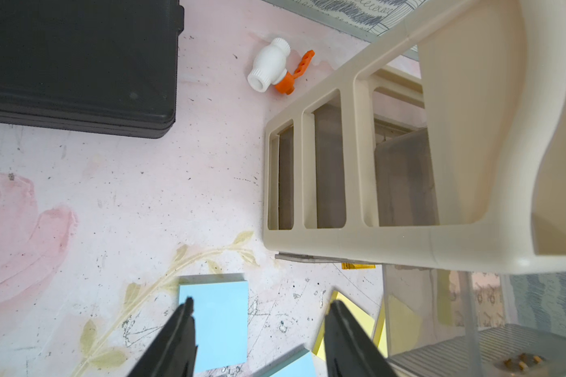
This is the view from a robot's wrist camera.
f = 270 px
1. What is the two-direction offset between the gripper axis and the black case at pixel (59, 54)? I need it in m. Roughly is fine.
left 0.16, up 0.06
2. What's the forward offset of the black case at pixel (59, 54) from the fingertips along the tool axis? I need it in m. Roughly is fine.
0.17
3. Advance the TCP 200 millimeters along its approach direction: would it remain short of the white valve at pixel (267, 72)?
yes
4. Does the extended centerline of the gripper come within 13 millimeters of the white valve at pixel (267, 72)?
no
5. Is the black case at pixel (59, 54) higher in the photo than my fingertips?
yes
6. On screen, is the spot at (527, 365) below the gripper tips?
yes
